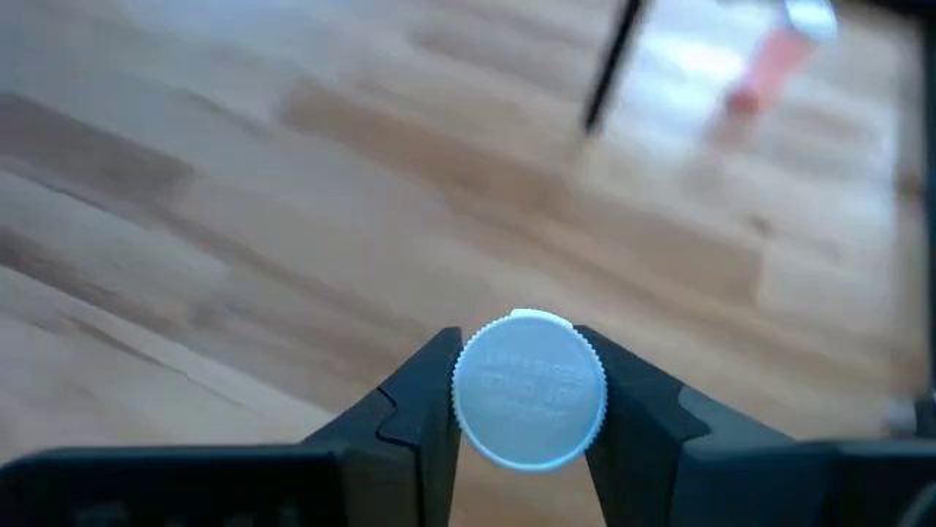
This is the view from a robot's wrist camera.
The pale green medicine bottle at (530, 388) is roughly 2.6 centimeters across.
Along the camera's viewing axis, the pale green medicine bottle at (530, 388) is 7.9 centimeters out.
